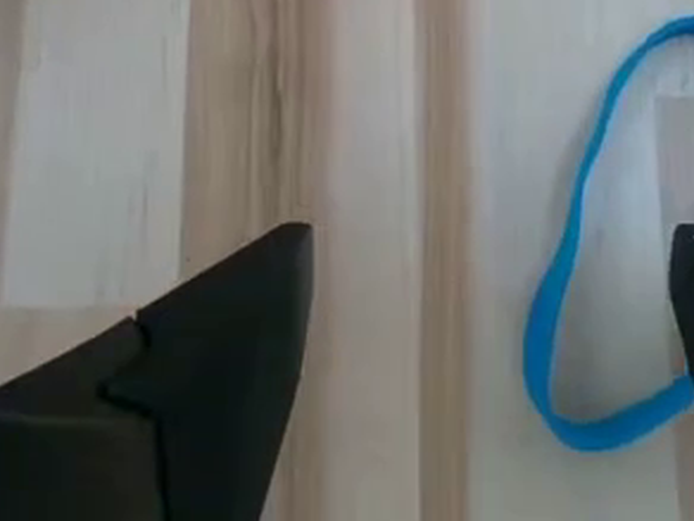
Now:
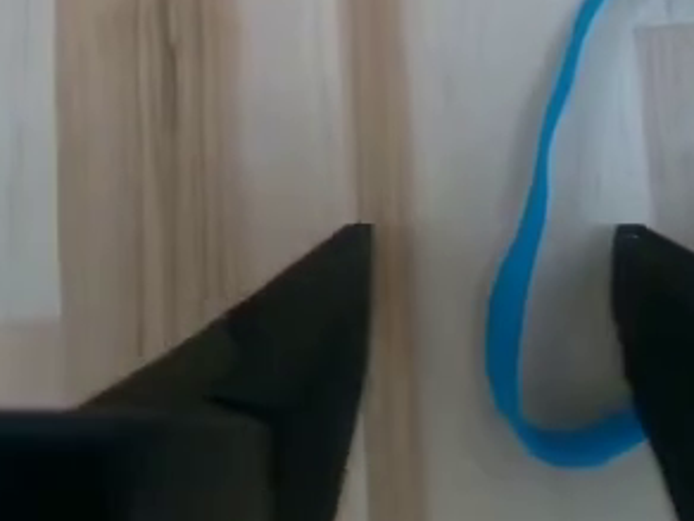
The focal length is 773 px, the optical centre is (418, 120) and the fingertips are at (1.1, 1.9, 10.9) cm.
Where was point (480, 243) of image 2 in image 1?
[523, 265]
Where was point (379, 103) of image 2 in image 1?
[445, 148]
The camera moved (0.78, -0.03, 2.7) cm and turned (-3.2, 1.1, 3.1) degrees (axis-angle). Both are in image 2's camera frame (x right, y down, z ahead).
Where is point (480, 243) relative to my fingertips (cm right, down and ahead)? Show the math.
In image 1: (523, 265)
Lens distortion: small
With the camera's turn undone = (523, 265) rotated by (3.2, -1.1, -3.1) degrees = (514, 215)
Shift in x = 514 − 480 = 34 px
Pixels from centre = 514 − 418 = 96 px
Depth = (focal length × move right − pixels from centre × move ahead) / shift = (773 × 0.78 − 96 × 2.7) / 34 = (602.94 − 259.2) / 34 = 343.74 / 34 = 10.1 cm
Right of the camera = (x − centre x) × depth / focal length = (480 − 418) × 10.1 / 773 = 0.8 cm
Down from the camera = (y − centre y) × depth / focal length = (243 − 120) × 10.1 / 773 = 1.6 cm
From the fingertips = (right, down, depth) − fingertips = (0.8, 1.6, 10.1) − (1.1, 1.9, 10.9) = (-0.3, -0.3, -0.8) cm
Between the fingers? yes
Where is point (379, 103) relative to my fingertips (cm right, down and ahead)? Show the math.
In image 1: (445, 148)
Lens distortion: small
With the camera's turn undone = (445, 148) rotated by (3.2, -1.1, -3.1) degrees = (430, 104)
Shift in x = 430 − 379 = 51 px
Pixels from centre = 430 − 418 = 12 px
Depth = (focal length × move right − pixels from centre × move ahead) / shift = (773 × 0.78 − 12 × 2.7) / 51 = (602.94 − 32.4) / 51 = 570.54 / 51 = 11.2 cm
Right of the camera = (x − centre x) × depth / focal length = (379 − 418) × 11.2 / 773 = -0.6 cm
Down from the camera = (y − centre y) × depth / focal length = (103 − 120) × 11.2 / 773 = -0.2 cm
From the fingertips = (right, down, depth) − fingertips = (-0.6, -0.2, 11.2) − (1.1, 1.9, 10.9) = (-1.7, -2.1, 0.3) cm
Between the fingers? no
